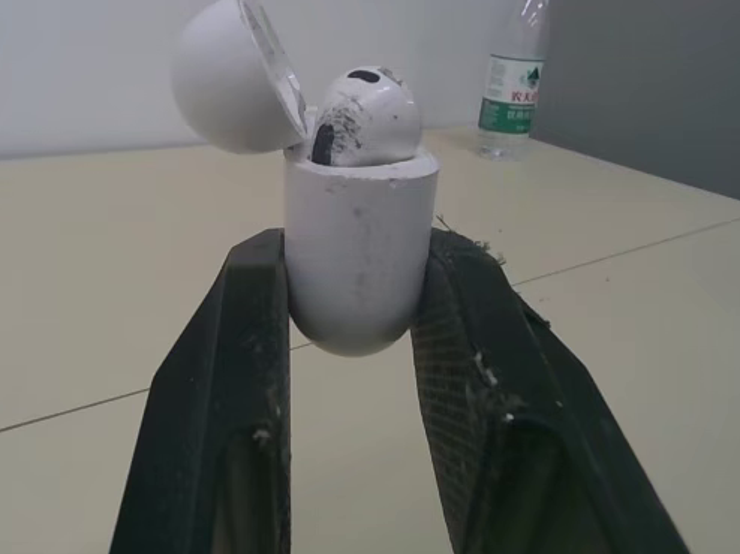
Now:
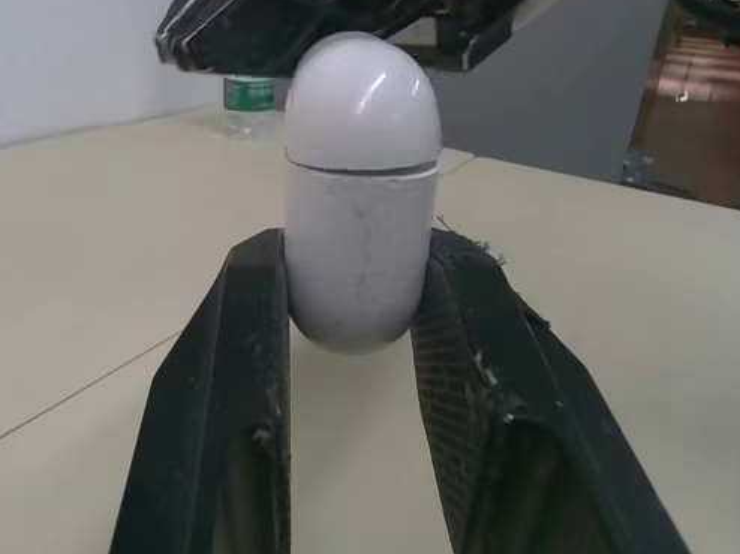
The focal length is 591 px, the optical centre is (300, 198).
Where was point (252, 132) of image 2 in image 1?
[502, 154]
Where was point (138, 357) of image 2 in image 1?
hidden
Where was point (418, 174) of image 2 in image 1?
moved
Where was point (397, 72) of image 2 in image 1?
moved
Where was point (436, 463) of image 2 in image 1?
on the gripper
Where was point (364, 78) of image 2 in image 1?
moved
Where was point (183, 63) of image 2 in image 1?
moved
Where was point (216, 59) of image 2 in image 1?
moved
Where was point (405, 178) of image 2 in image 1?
moved
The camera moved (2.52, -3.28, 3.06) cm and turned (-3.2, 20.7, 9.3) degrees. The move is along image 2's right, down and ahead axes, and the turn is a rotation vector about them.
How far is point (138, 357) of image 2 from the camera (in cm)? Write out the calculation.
In image 1: hidden, so can't triangulate
Depth by eye ≈ 31.8 cm
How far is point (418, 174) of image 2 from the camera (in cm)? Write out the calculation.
In image 1: it moved, so can't triangulate
Depth by eye ≈ 7.7 cm
